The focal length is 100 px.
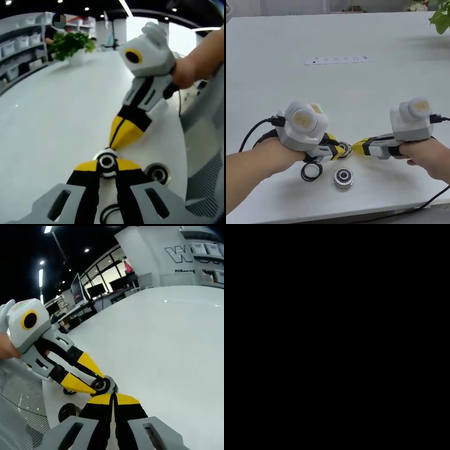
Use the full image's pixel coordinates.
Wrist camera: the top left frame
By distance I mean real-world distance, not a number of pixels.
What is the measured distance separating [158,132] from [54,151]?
0.202 meters

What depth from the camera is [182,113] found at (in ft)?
0.735

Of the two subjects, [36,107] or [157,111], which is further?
[36,107]

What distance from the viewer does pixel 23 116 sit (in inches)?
8.79

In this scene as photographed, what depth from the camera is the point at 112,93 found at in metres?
0.295

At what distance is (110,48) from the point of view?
185.3 cm

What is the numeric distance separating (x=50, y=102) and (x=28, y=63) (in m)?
2.199

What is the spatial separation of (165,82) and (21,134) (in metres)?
0.324

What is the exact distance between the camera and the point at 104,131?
0.610 ft

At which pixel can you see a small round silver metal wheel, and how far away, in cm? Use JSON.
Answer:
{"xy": [107, 160], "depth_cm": 12.3}

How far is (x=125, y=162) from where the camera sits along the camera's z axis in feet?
0.326

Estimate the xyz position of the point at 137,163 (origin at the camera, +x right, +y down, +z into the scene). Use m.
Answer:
(0.041, 0.078, 0.135)

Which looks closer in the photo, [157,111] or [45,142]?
[157,111]

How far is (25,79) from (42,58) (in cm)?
195.2

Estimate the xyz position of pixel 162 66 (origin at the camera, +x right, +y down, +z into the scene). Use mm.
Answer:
(68, -61, 112)

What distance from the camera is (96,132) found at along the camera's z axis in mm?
185

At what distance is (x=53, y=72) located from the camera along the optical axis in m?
0.588

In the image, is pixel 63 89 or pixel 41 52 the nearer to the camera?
pixel 63 89
